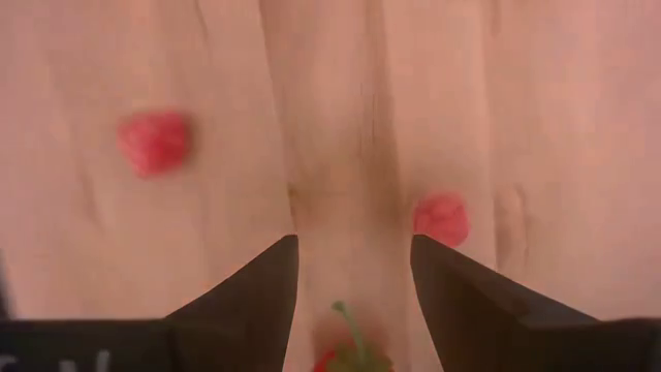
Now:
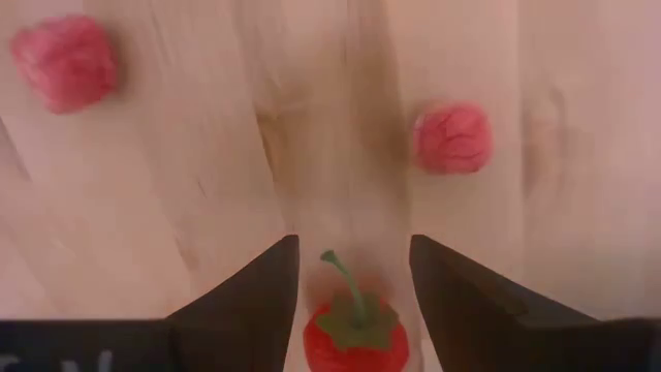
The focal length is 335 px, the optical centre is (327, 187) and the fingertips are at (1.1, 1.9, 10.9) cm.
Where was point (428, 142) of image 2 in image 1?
[422, 220]
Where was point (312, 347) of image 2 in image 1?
out of view
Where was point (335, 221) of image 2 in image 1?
[344, 276]
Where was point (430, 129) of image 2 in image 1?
[423, 212]
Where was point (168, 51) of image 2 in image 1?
[228, 137]
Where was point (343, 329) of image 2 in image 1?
[347, 369]
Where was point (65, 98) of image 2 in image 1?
[150, 168]
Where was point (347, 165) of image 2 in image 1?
[357, 233]
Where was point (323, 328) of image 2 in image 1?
[330, 367]
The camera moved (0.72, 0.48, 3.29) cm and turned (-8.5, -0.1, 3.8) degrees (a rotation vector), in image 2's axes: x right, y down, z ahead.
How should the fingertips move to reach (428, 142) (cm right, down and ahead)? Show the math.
In image 1: (422, 220)
Lens distortion: small
Corrected for the turn = (422, 220) rotated by (8.5, 0.1, -3.8) degrees = (423, 164)
Shift in y = 164 - 142 = 22 px
Pixels from centre = 164 - 187 = -23 px
Depth = (focal length * move down - pixels from centre * move ahead) / shift = (335 * 0.48 - (-23) * 3.29) / 22 = (160.8 - (-75.67)) / 22 = 236.47 / 22 = 10.7 cm
Right of the camera = (x - centre x) * depth / focal length = (428 - 327) * 10.7 / 335 = 3.2 cm
Down from the camera = (y - centre y) * depth / focal length = (142 - 187) * 10.7 / 335 = -1.4 cm
Offset = (right, down, depth) - fingertips = (3.2, -1.4, 10.7) - (1.1, 1.9, 10.9) = (2.1, -3.3, -0.2) cm
Between the fingers? no
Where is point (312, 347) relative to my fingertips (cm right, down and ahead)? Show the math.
In image 1: out of view, so can't triangulate
Depth ~ 11.7 cm
Right of the camera = (x - centre x) * depth / focal length = (312 - 327) * 11.7 / 335 = -0.5 cm
Down from the camera = (y - centre y) * depth / focal length = (347 - 187) * 11.7 / 335 = 5.6 cm
Offset = (right, down, depth) - fingertips = (-0.5, 5.6, 11.7) - (1.1, 1.9, 10.9) = (-1.6, 3.7, 0.8) cm
Between the fingers? no
